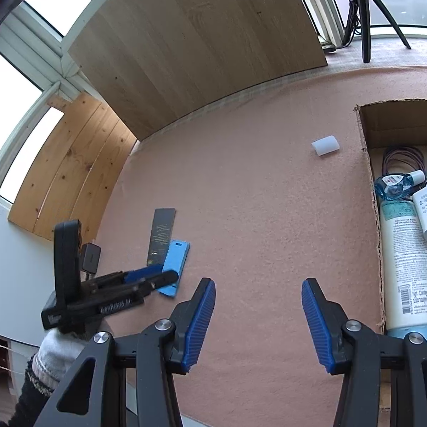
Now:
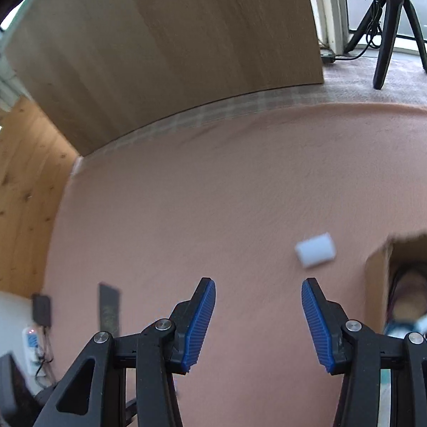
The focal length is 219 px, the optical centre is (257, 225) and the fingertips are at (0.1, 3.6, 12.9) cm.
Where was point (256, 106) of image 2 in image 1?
[281, 84]
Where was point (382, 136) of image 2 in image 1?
[368, 87]
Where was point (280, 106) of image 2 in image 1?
[297, 80]
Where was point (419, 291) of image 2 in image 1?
[408, 162]
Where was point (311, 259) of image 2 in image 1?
[324, 150]
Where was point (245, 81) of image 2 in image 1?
[272, 69]
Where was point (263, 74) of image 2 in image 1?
[284, 63]
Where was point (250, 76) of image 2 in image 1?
[275, 66]
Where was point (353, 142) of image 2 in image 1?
[348, 93]
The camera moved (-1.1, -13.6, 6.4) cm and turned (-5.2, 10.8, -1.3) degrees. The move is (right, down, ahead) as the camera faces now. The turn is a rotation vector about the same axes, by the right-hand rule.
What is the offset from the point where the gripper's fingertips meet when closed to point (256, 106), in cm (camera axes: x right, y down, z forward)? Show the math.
Match in image 1: (281, 84)
Lens distortion: too large to triangulate
Depth by eye ≈ 26.1 cm
Right of the camera ≈ -0.1 cm
Down from the camera ≈ -15.9 cm
From the fingertips = (right, down, depth) - fingertips = (-0.1, -15.9, 26.1) - (0.1, 3.6, 12.9) = (-0.2, -19.5, 13.2) cm
Between the fingers? no
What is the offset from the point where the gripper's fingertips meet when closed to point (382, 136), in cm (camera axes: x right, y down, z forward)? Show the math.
Match in image 1: (368, 87)
Lens distortion: too large to triangulate
Depth by eye ≈ 20.0 cm
Right of the camera ≈ 13.8 cm
Down from the camera ≈ -9.9 cm
From the fingertips = (right, down, depth) - fingertips = (13.8, -9.9, 20.0) - (0.1, 3.6, 12.9) = (13.7, -13.5, 7.1) cm
Between the fingers? no
